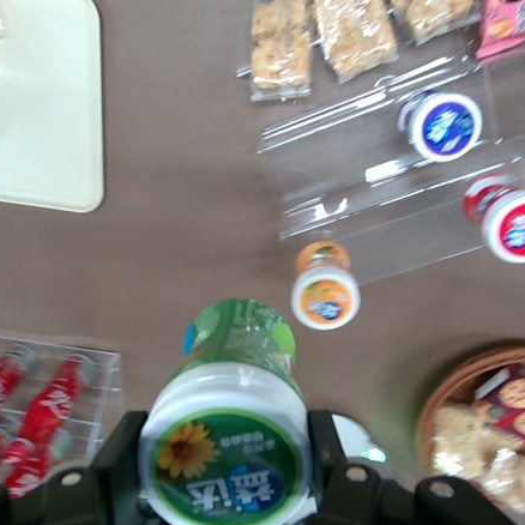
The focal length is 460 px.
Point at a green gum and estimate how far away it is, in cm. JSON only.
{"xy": [225, 436], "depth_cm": 13.3}
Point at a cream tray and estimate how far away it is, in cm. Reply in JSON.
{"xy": [17, 137], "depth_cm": 59.5}
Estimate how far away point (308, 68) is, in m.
0.48
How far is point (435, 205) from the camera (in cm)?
58.2
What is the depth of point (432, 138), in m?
0.39
